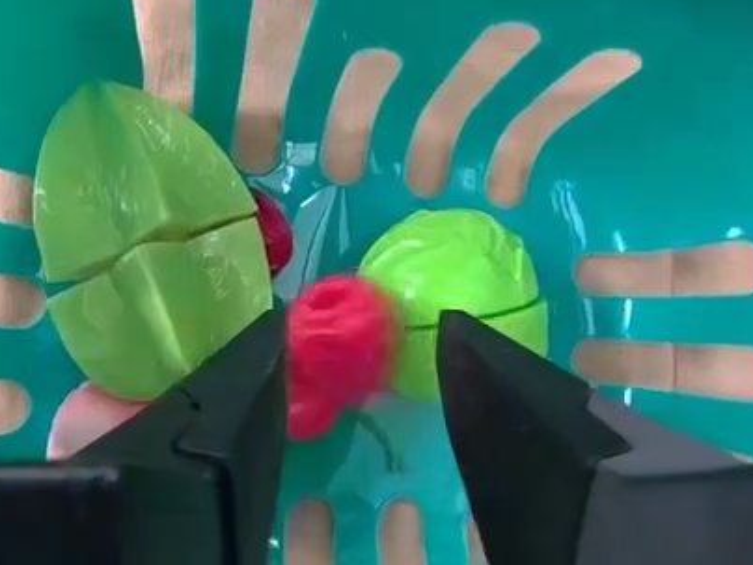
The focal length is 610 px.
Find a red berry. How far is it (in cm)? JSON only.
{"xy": [340, 340], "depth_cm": 12.9}
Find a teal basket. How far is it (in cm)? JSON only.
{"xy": [688, 64], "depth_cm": 13.5}
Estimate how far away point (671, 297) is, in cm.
17.3
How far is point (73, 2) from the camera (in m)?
0.125
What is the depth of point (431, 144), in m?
0.180
